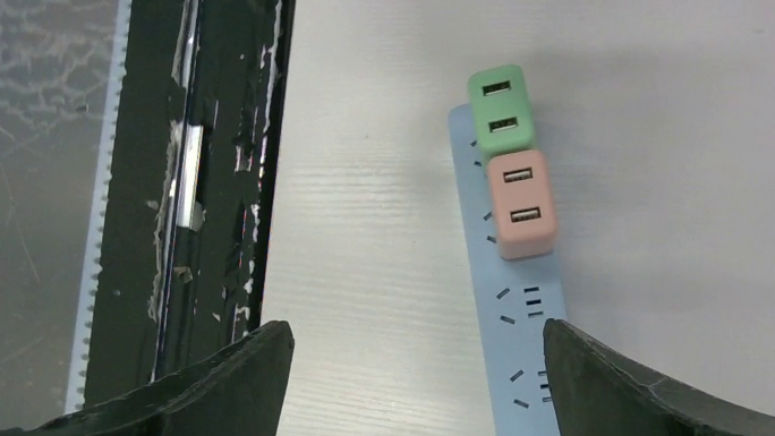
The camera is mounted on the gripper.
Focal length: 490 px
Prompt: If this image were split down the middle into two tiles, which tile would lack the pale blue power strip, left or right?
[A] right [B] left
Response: B

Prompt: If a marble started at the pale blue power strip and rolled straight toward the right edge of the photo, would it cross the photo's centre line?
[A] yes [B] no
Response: B

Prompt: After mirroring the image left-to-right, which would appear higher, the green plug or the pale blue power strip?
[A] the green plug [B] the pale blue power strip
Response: A

